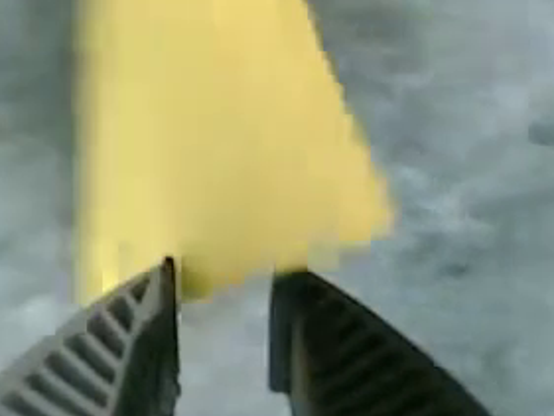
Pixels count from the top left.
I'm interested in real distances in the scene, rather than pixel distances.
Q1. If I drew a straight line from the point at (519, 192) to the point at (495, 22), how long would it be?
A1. 3.3 cm

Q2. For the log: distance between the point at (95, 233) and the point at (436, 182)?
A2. Straight line: 5.7 cm.

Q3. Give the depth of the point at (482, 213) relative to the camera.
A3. 15.6 cm.

